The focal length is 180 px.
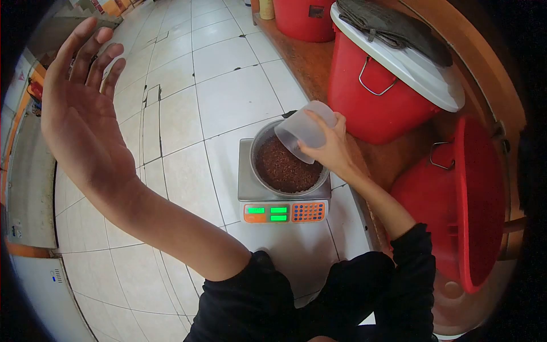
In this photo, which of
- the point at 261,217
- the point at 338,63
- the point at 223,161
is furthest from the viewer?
the point at 223,161

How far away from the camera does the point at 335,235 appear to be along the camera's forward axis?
2.119 feet

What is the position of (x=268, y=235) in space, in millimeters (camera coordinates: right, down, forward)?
(21, 253, 644)

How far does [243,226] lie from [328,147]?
0.480 meters

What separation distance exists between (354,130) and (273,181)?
384mm

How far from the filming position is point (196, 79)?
0.903 m

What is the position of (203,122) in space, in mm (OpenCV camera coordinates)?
(-299, -237, 810)

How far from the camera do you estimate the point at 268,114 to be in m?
0.805

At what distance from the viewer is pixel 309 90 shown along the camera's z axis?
728 mm

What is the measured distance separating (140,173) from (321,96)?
3.192 feet

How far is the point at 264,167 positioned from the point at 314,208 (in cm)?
24.6

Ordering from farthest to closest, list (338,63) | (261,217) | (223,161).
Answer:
1. (223,161)
2. (261,217)
3. (338,63)

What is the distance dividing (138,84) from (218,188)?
103.6 cm

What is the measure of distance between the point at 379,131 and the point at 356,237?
443 millimetres

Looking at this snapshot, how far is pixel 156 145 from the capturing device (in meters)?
0.800

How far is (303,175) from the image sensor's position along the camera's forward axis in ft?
1.775

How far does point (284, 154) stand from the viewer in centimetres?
55.2

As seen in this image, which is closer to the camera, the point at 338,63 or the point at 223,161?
the point at 338,63

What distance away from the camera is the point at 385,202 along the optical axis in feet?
0.888

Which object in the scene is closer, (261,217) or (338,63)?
(338,63)

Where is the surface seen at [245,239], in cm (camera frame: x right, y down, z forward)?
(-7.4, 27.8, 66.5)

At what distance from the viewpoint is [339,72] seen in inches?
18.95

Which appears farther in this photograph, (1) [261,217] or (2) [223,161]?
(2) [223,161]
